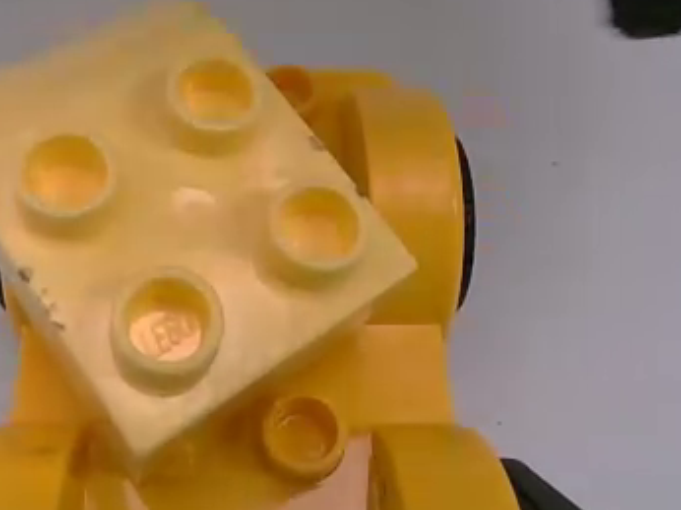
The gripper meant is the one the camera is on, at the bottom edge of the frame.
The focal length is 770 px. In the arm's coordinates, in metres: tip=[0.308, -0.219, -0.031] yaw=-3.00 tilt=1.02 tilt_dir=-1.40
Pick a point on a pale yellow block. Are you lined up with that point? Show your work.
Pale yellow block: pixel (170, 243)
Spot straight below the gripper: (231, 508)
Error right in the image ≈ -0.004 m
Error up in the image ≈ 0.016 m
Image right, in the arm's axes = (cos(yaw), sin(yaw)) = (cos(-3.00), sin(-3.00)) = (-0.990, -0.141)
Image up, in the arm's axes = (-sin(yaw), cos(yaw)) = (0.141, -0.990)
Move = error right × image right + error up × image up = -0.004 × (-0.990, -0.141) + 0.016 × (0.141, -0.990) = (0.006, -0.015) m
New position = tip + move = (0.308, -0.219) + (0.006, -0.015) = (0.314, -0.234) m
Distance to move = √(0.006² + (-0.015)²) = 0.016 m
Lined up (within 0.02 m)? 0.016 < 0.02, so yes
